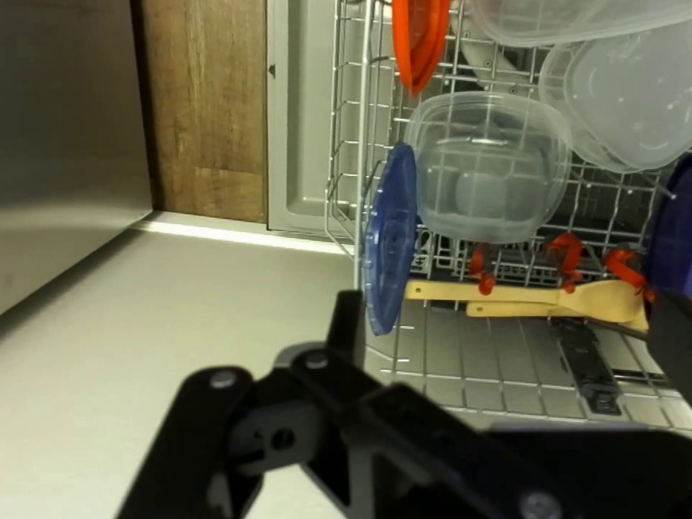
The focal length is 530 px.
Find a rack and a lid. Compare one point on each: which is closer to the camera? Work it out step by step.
Rack: at (486, 365), depth: about 58.8 cm
Lid: at (388, 238), depth: about 48.6 cm
Comparison: 48.6 < 58.8
Closer: lid
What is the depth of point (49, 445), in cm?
58.6
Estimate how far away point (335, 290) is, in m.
0.980
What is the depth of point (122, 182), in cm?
99.6
